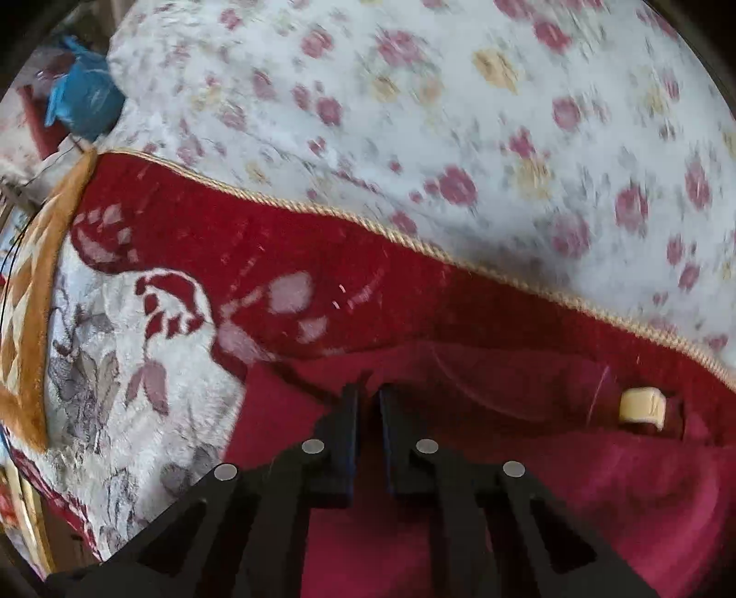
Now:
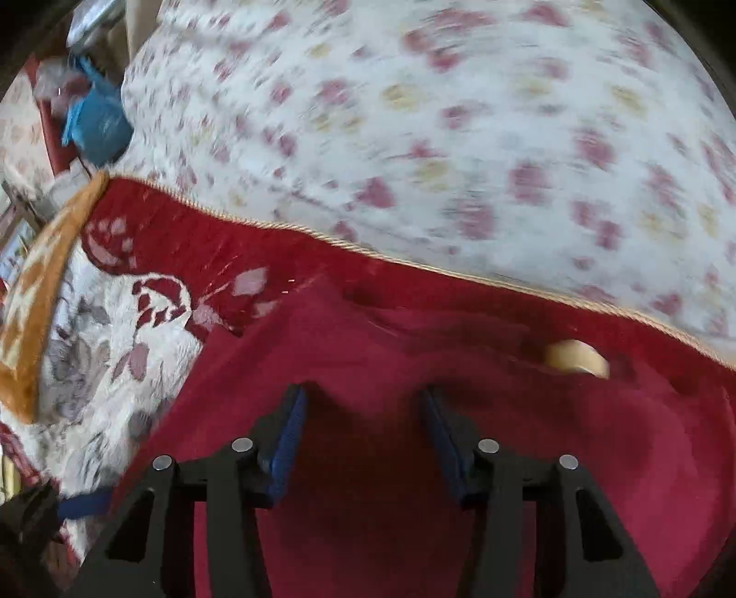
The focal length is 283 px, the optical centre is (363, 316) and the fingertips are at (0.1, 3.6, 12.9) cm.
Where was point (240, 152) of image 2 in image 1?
[260, 117]
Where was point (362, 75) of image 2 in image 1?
[440, 31]
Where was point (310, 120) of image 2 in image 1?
[362, 82]
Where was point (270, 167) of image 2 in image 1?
[304, 138]
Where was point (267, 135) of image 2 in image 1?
[299, 96]
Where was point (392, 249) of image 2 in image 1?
[462, 252]
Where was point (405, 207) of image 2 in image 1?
[489, 209]
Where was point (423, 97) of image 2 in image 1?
[527, 76]
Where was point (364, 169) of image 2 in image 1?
[441, 153]
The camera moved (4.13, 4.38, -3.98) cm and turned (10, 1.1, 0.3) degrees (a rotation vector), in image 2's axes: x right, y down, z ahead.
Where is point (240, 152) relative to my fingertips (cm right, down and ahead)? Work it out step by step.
Same point in image 1: (260, 117)
Lens distortion: noticeable, but triangulation still works here
Without the rotation = (260, 117) rotated by (-10, -1.1, -0.3) degrees = (263, 183)
Parallax in y = 183 - 152 = 31 px
Pixels from centre = 183 - 316 = -133 px
Depth = (focal length * move down - pixels from centre * move ahead) / parallax = (283 * 4.38 - (-133) * (-3.98)) / 31 = (1239.54 - 529.34) / 31 = 710.2 / 31 = 22.9 cm
Right of the camera: about -12.3 cm
Down from the camera: about -16.5 cm
From the fingertips = (right, down, depth) - fingertips = (-12.3, -16.5, 22.9) - (0.1, 3.6, 12.9) = (-12.4, -20.1, 10.0) cm
Between the fingers? no
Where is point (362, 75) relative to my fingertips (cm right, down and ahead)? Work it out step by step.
Same point in image 1: (440, 31)
Lens distortion: too large to triangulate
Depth: about 16.0 cm
Right of the camera: about -0.1 cm
Down from the camera: about -18.7 cm
From the fingertips = (right, down, depth) - fingertips = (-0.1, -18.7, 16.0) - (0.1, 3.6, 12.9) = (-0.2, -22.3, 3.1) cm
Between the fingers? no
